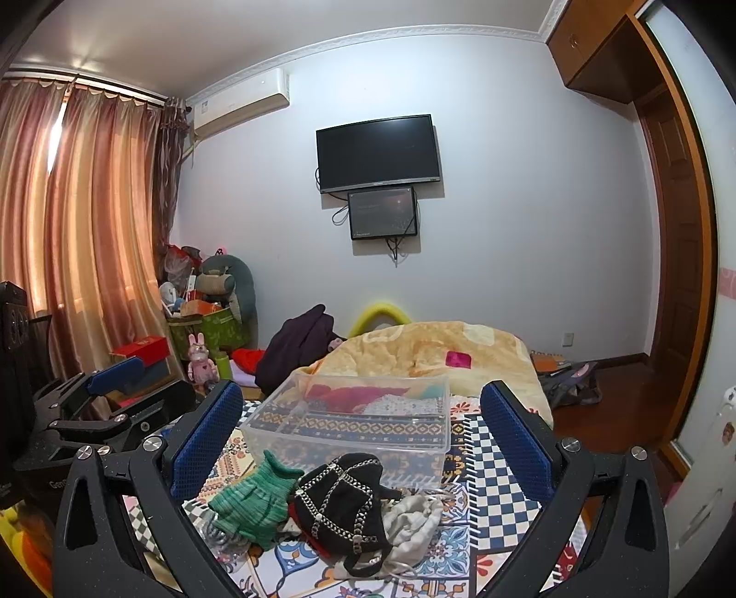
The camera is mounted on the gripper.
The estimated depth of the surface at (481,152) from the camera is 145 centimetres.
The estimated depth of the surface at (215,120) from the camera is 165 centimetres.
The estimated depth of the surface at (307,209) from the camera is 177 centimetres.
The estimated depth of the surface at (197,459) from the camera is 7 centimetres.
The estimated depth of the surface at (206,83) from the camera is 160 centimetres.
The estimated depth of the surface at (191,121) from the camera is 178 centimetres.
